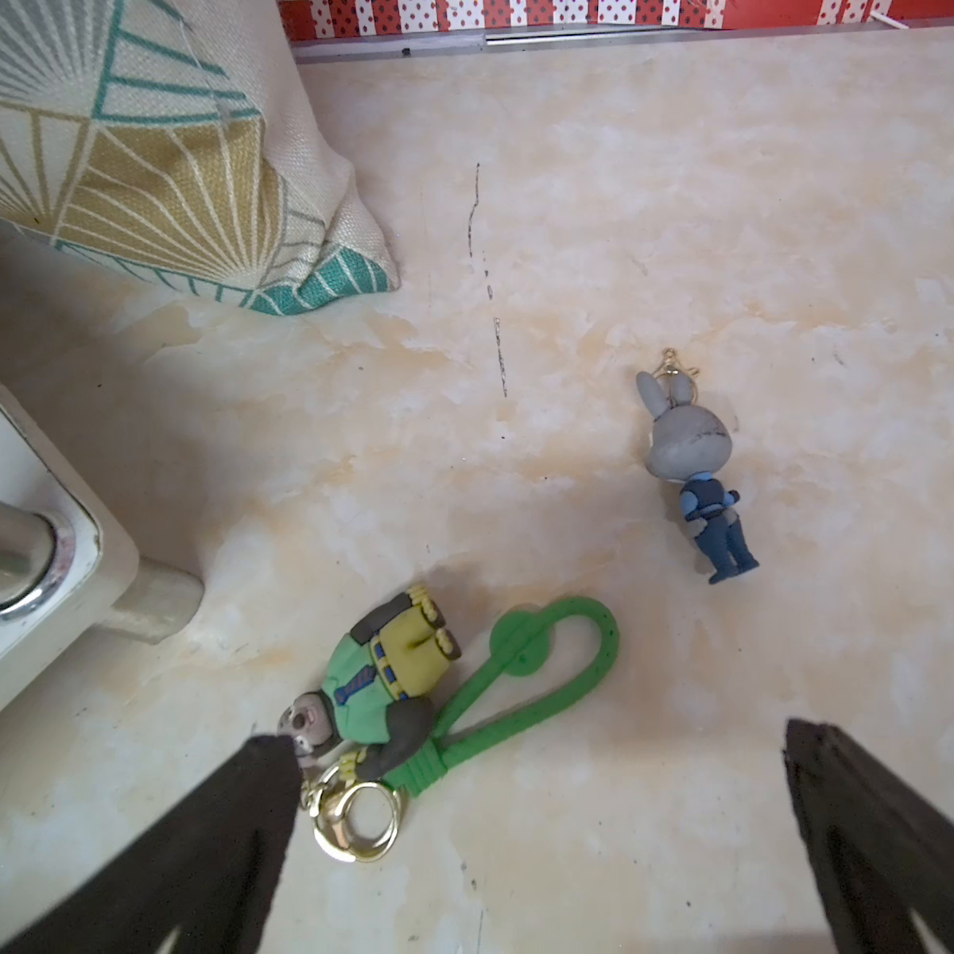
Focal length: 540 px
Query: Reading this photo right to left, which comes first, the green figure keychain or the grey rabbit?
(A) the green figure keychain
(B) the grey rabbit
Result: (B) the grey rabbit
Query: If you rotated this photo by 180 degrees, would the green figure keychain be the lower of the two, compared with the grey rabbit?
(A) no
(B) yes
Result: (A) no
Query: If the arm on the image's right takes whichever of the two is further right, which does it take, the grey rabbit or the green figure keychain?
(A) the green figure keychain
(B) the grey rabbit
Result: (B) the grey rabbit
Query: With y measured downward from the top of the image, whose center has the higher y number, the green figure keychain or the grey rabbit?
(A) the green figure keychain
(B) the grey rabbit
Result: (A) the green figure keychain
